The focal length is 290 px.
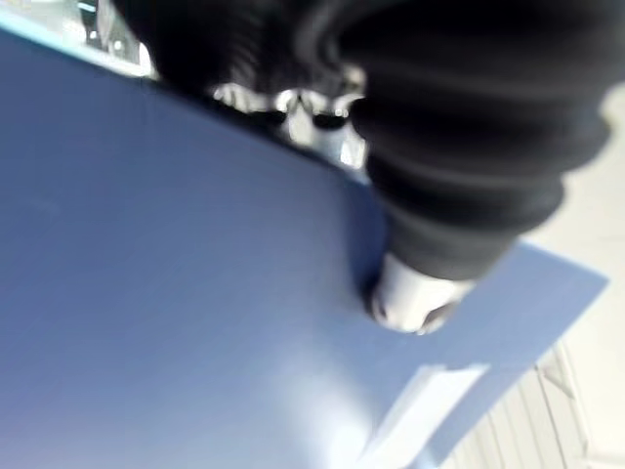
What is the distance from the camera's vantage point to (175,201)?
0.224 ft

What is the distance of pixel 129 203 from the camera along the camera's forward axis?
0.065 m

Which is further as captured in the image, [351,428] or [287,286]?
[351,428]

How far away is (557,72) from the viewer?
38 mm

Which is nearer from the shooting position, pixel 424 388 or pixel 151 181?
pixel 151 181

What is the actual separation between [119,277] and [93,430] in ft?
0.165

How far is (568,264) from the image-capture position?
14.6 cm

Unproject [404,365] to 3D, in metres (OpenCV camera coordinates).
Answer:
(0.038, 0.056, 0.132)

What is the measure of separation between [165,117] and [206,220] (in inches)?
0.93

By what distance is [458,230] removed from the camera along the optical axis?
0.198 ft

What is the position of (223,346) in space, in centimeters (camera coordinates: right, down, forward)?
(-2.7, 3.0, 8.4)

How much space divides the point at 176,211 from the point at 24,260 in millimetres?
31

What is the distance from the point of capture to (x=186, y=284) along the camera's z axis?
78 mm

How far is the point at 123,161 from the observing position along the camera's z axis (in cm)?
6.2

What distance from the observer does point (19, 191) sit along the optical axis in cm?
5.6

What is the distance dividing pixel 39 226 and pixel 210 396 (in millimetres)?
63

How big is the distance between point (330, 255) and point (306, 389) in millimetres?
51

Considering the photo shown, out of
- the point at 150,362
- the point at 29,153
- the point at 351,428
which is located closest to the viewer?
the point at 29,153

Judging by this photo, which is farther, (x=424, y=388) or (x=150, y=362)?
(x=424, y=388)

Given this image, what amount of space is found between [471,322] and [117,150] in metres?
0.144

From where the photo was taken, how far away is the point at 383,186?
2.44 inches

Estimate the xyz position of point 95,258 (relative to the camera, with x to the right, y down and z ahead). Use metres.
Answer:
(-0.051, 0.004, 0.068)

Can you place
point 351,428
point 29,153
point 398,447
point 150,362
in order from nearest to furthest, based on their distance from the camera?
1. point 29,153
2. point 150,362
3. point 351,428
4. point 398,447
